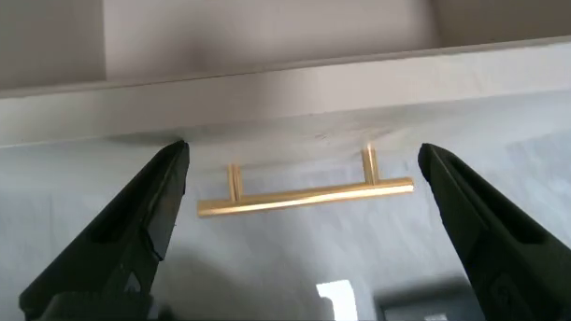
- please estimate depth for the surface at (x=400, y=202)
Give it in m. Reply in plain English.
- The distance between the lens and the surface at (x=400, y=202) is 0.298 m.
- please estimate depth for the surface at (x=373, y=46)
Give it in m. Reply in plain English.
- The distance between the lens and the surface at (x=373, y=46) is 0.300 m.
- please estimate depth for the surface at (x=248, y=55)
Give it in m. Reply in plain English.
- The distance between the lens and the surface at (x=248, y=55) is 0.298 m.
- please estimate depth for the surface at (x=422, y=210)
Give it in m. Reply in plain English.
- The distance between the lens and the surface at (x=422, y=210) is 0.296 m.
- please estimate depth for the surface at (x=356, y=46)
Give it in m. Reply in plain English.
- The distance between the lens and the surface at (x=356, y=46) is 0.300 m.
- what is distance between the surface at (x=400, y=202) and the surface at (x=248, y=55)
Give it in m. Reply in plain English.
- The segment joining the surface at (x=400, y=202) and the surface at (x=248, y=55) has a length of 0.205 m.
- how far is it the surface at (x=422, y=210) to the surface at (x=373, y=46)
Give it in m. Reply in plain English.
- The real-world distance between the surface at (x=422, y=210) and the surface at (x=373, y=46) is approximately 0.167 m.
